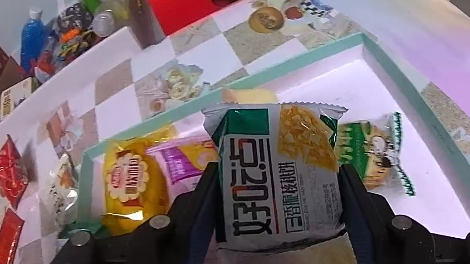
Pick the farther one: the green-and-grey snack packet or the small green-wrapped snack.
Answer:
the small green-wrapped snack
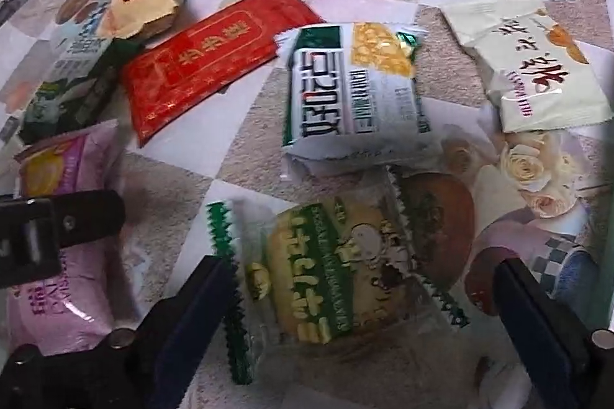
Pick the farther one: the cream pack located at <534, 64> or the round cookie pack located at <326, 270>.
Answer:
the cream pack
